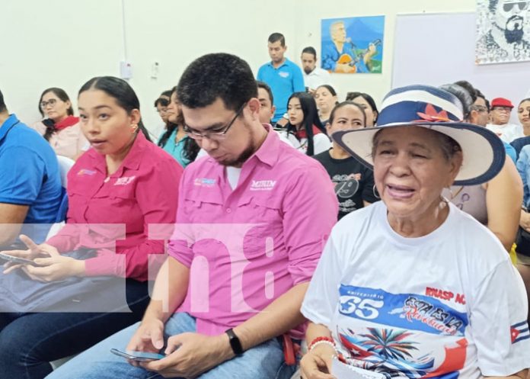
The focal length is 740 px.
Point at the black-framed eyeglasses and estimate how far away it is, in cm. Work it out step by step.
Pixel: (214, 133)
Endpoints: (191, 137), (246, 104)
Size in the image = √((246 - 191)² + (137 - 104)²) = 64 px
Actual size ≈ 16.6 cm
Depth = focal length × actual size / size in the image = 740 × 16.6 / 64 = 191.9 cm
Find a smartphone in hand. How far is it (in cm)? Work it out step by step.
Pixel: (138, 355)
Endpoints: (110, 351), (164, 357)
Size in the image = √((164 - 110)² + (357 - 351)²) = 54 px
Actual size ≈ 13.4 cm
Depth = focal length × actual size / size in the image = 740 × 13.4 / 54 = 183.6 cm
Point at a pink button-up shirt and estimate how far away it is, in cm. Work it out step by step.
Pixel: (250, 232)
Endpoints: (197, 329), (302, 154)
Size in the image = √((302 - 197)² + (329 - 154)²) = 204 px
Actual size ≈ 53.5 cm
Depth = focal length × actual size / size in the image = 740 × 53.5 / 204 = 194.1 cm
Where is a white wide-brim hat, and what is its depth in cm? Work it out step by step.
Pixel: (433, 119)
Endpoints: (334, 133), (505, 151)
Size in the image = √((505 - 334)² + (151 - 133)²) = 172 px
Actual size ≈ 38.4 cm
Depth = focal length × actual size / size in the image = 740 × 38.4 / 172 = 165.2 cm
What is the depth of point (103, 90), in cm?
225.9
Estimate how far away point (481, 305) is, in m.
1.583
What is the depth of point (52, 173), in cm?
244.1
